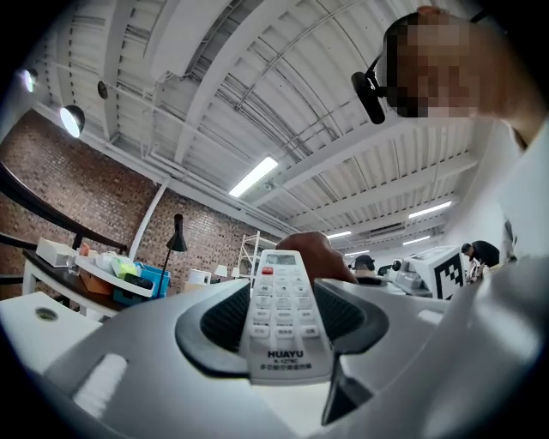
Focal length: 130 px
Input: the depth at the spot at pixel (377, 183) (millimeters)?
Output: Roughly 2396 millimeters
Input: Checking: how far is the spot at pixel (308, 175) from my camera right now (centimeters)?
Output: Roughly 213.9 centimeters
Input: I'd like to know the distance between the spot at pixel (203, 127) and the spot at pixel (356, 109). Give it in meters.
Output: Roughly 2.340 meters
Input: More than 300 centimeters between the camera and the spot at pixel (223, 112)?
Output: No
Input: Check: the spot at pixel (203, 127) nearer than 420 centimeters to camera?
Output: Yes
